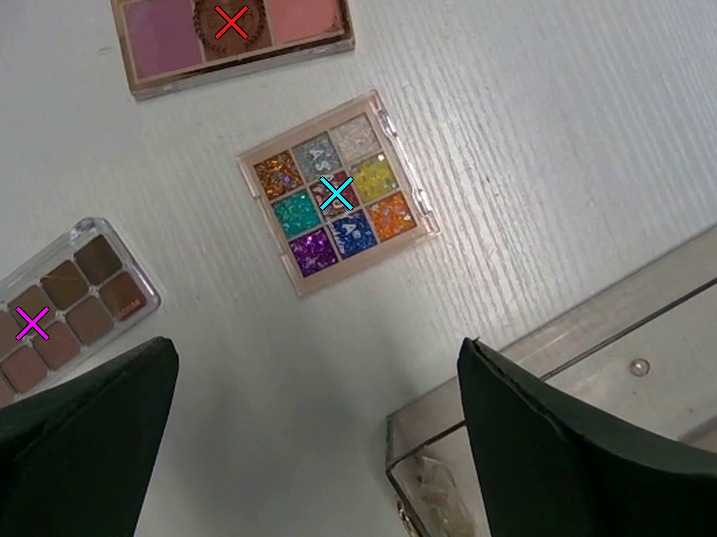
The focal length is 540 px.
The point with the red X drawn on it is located 169 mm from the end effector's fingertips.
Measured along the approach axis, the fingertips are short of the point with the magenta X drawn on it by 67 mm.
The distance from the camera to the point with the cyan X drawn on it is 242 mm.
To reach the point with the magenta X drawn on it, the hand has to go left.
